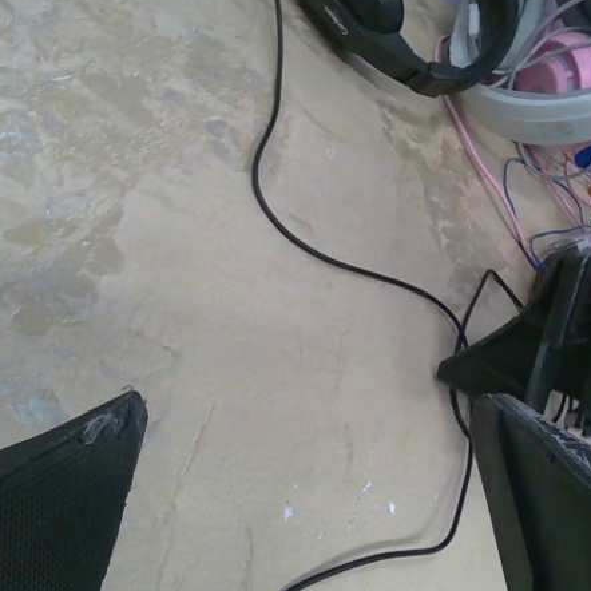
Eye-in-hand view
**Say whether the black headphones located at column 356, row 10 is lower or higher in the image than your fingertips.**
The black headphones located at column 356, row 10 is higher in the image.

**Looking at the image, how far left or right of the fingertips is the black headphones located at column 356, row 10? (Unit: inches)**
Just about 0.5 in to the right.

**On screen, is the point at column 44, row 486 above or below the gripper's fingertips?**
In the 2D image, the point at column 44, row 486 is below the gripper's fingertips.

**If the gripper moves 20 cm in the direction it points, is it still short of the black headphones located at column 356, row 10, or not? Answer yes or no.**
yes

